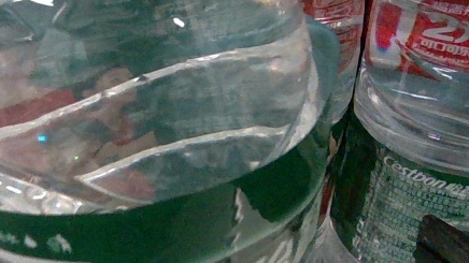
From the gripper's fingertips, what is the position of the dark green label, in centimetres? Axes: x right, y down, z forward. [5.0, -0.6, 3.1]
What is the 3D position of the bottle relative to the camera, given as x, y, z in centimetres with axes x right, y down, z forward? [6.6, 0.2, 11.6]
